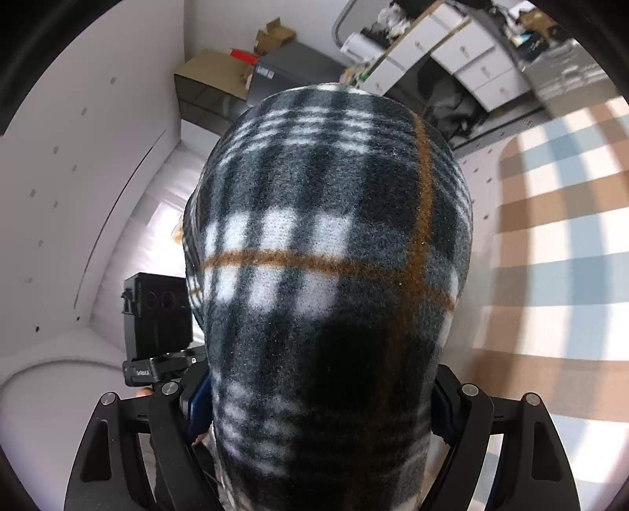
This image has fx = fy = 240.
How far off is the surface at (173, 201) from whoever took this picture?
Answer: 267.4 centimeters
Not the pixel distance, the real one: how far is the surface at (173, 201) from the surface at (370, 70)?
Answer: 282.4 centimeters
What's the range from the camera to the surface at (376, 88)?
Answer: 104.9 centimeters
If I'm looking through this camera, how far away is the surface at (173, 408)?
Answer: 6.9 centimeters
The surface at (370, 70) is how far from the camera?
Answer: 94.7 centimeters
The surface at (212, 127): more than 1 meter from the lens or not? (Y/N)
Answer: Y
